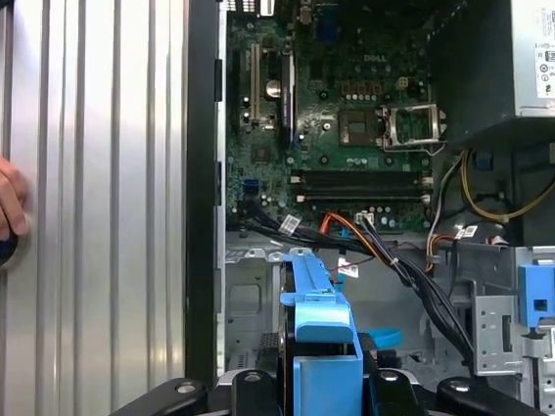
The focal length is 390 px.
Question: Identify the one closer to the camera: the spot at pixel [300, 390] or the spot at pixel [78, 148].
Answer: The spot at pixel [300, 390]

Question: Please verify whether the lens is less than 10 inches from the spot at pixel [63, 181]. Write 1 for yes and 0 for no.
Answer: 0

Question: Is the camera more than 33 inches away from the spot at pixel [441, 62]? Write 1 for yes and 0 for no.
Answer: 0

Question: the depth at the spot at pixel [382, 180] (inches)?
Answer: 17.0 inches

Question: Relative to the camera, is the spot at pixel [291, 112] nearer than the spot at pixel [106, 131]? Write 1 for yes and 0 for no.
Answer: 1

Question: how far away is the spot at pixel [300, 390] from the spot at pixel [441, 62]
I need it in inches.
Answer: 16.7 inches

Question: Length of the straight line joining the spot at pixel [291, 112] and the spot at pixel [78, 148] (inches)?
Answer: 10.0 inches

